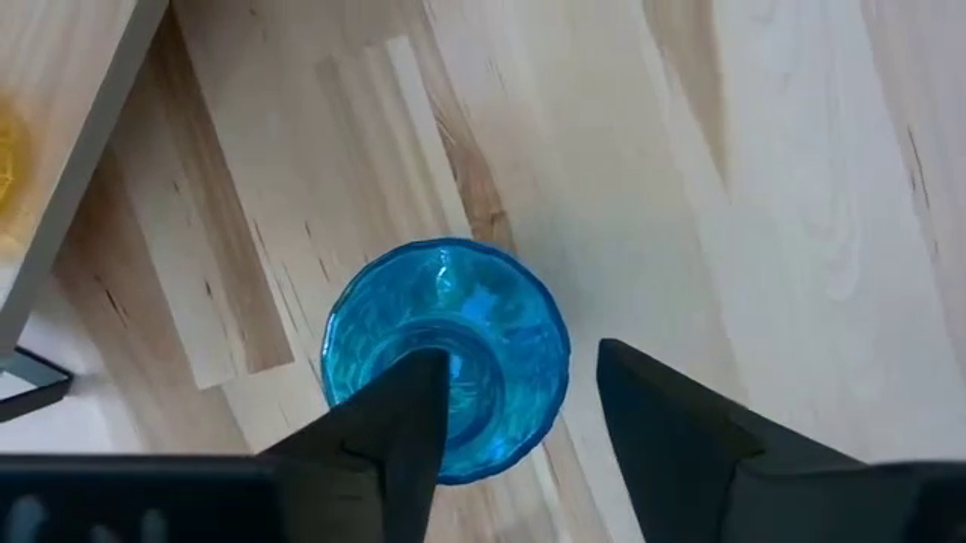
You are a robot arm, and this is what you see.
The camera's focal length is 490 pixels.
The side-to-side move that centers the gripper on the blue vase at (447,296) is 20 millimetres left.
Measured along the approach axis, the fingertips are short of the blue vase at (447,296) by 17 millimetres.
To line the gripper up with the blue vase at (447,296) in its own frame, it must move 8 millimetres up.
